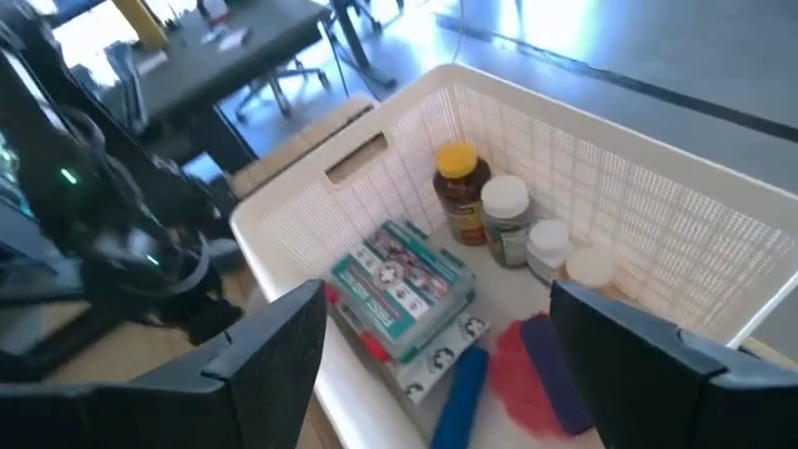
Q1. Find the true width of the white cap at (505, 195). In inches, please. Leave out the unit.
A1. 2.0

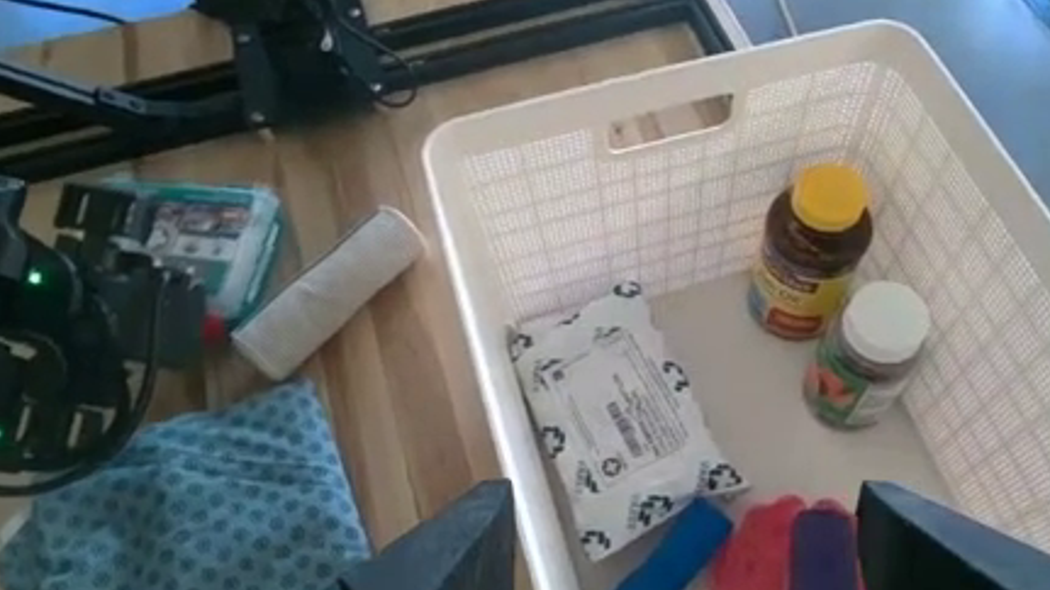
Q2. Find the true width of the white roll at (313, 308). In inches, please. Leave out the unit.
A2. 1.9

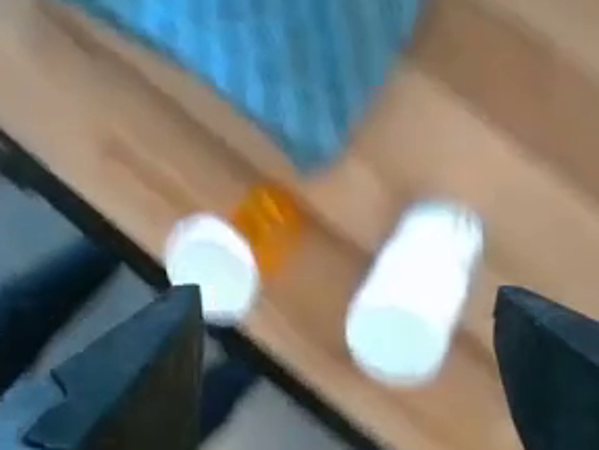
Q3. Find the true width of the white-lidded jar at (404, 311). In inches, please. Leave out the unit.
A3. 1.5

